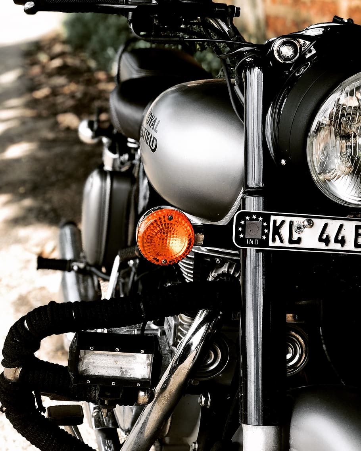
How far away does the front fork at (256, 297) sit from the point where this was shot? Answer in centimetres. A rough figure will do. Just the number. 107
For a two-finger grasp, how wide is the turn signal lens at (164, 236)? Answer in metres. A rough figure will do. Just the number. 0.08
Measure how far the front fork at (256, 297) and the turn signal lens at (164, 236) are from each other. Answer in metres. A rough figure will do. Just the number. 0.16
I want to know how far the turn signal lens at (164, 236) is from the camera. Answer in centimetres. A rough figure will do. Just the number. 113
